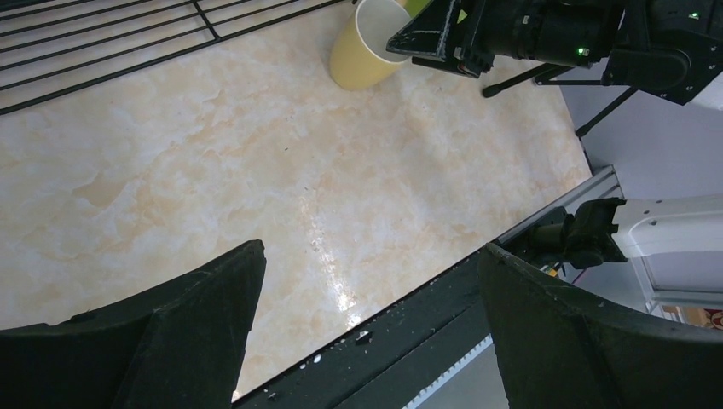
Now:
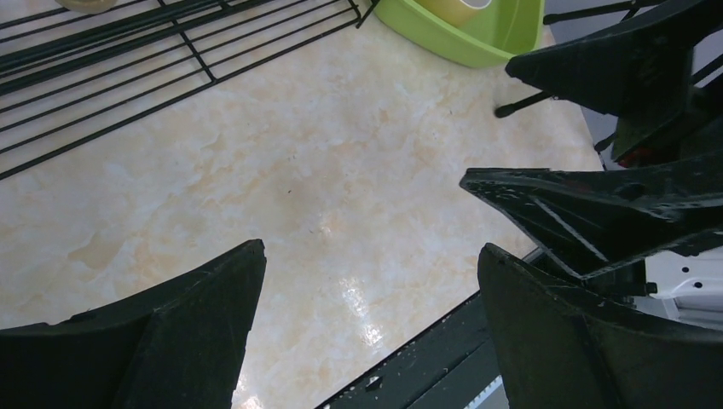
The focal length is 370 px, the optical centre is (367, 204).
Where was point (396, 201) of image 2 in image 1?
[387, 166]
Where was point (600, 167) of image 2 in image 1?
[581, 152]
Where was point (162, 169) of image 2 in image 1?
[165, 117]
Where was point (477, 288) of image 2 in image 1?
[463, 256]
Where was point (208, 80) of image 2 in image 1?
[211, 38]
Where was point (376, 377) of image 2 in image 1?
[366, 332]
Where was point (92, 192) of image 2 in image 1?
[97, 134]
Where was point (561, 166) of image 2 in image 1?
[544, 148]
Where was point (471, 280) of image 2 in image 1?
[458, 248]
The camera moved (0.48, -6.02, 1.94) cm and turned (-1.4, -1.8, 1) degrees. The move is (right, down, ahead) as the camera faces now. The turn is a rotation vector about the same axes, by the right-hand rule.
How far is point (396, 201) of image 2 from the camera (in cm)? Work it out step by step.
Same point in image 1: (387, 166)
Lens distortion: small
Corrected for the turn = (387, 166) rotated by (1.4, 1.8, -1) degrees = (398, 156)
Parallax in y = 156 − 201 = -45 px
Pixels from centre = 156 − 204 = -48 px
Depth = (focal length × move down − pixels from centre × move ahead) ÷ parallax = (370 × (-6.02) − (-48) × 1.94) ÷ (-45) = (-2227.4 − (-93.12)) ÷ (-45) = -2134.28 ÷ (-45) = 47.4 cm
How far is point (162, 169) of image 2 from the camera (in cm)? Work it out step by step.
Same point in image 1: (165, 117)
Lens distortion: small
Corrected for the turn = (165, 117) rotated by (1.4, 1.8, -1) degrees = (177, 112)
Parallax in y = 112 − 169 = -57 px
Pixels from centre = 112 − 204 = -92 px
Depth = (focal length × move down − pixels from centre × move ahead) ÷ parallax = (370 × (-6.02) − (-92) × 1.94) ÷ (-57) = (-2227.4 − (-178.48)) ÷ (-57) = -2048.92 ÷ (-57) = 35.9 cm
